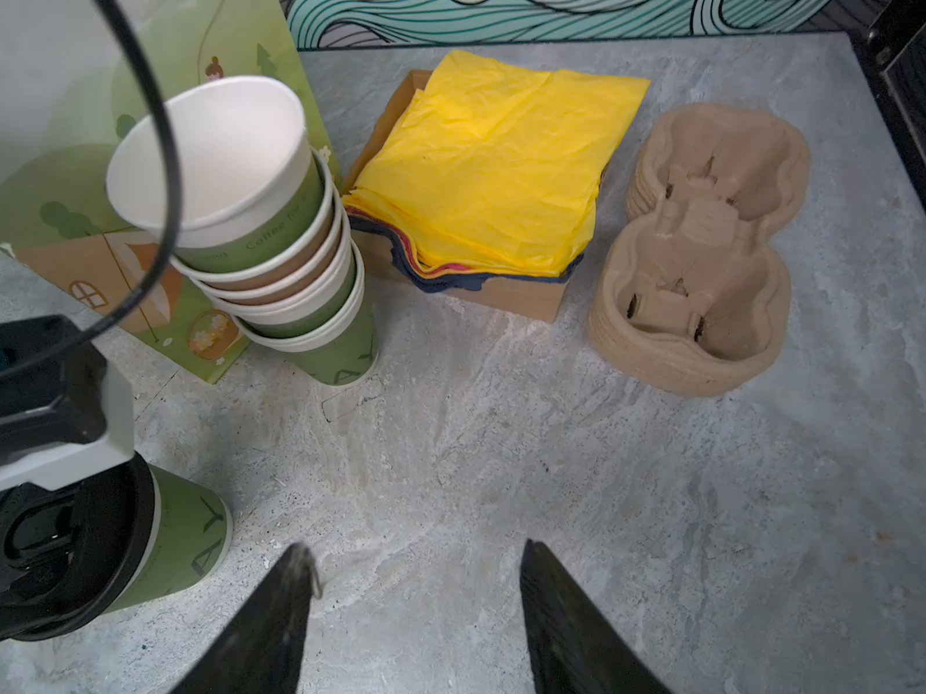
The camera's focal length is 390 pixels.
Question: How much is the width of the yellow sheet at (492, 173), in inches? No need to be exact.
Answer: 8 in.

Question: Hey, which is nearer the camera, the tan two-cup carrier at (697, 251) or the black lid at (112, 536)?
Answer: The black lid.

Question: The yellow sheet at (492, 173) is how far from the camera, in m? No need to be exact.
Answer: 0.36 m.

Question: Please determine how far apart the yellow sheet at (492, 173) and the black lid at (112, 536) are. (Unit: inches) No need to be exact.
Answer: 14 in.

